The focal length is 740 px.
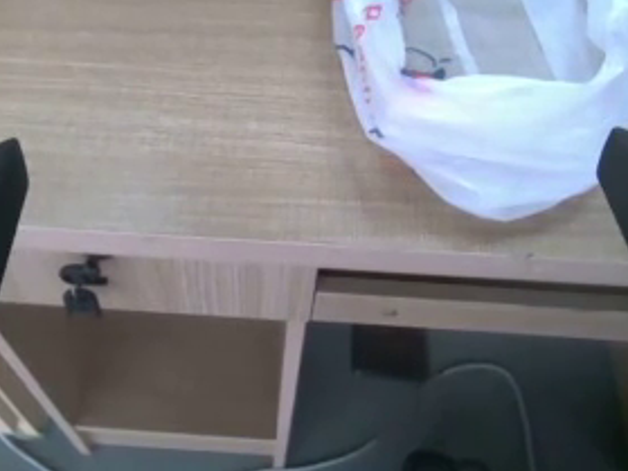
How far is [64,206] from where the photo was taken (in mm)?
432

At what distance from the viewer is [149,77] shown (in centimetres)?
48.7

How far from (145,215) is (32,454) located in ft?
2.44

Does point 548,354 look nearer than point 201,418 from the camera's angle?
No

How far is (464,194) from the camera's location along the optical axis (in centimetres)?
42.5

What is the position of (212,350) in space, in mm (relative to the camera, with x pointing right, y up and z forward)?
(-137, -155, 1009)

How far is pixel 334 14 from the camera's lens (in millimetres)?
504

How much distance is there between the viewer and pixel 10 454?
103.3 centimetres

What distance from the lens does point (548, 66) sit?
0.52 m

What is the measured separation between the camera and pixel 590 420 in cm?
112.8

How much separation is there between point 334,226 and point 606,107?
0.16m

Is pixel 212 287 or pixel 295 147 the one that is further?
pixel 212 287

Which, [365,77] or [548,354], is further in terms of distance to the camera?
[548,354]

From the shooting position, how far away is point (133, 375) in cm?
97.9

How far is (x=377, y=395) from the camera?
3.670 ft

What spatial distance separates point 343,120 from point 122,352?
622 millimetres

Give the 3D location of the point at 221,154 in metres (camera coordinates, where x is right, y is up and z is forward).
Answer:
(-0.058, 0.050, 0.461)

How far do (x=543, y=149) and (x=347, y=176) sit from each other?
0.11 m

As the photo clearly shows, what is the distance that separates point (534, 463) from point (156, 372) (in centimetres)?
53.9

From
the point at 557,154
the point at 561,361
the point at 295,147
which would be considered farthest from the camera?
the point at 561,361

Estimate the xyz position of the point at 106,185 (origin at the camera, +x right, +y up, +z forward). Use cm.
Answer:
(-12.5, 3.0, 44.2)

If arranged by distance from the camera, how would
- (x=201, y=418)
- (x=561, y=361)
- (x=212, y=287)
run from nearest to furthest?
(x=212, y=287) < (x=201, y=418) < (x=561, y=361)

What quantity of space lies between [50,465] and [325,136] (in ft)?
2.54
